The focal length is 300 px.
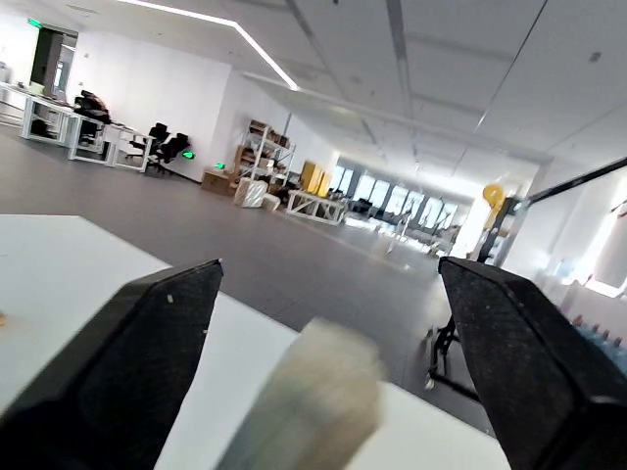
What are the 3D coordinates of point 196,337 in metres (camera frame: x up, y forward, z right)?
(-0.025, 0.084, -0.035)

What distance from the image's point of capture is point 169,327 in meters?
0.071

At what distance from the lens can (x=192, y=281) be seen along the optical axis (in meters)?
0.082

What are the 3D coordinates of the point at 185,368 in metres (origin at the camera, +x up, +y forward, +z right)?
(-0.031, 0.078, -0.035)

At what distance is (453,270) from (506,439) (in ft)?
0.143

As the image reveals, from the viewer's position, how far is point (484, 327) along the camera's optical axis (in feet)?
0.238

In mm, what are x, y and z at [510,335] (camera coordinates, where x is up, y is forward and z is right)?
(-18, 63, 40)

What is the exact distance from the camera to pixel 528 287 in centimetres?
6.7

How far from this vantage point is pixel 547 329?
2.24 inches

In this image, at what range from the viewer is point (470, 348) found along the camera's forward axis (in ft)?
0.259

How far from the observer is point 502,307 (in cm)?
6.6

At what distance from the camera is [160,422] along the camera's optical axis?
0.221 feet

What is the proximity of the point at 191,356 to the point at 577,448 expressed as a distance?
0.086m

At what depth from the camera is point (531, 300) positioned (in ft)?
0.207
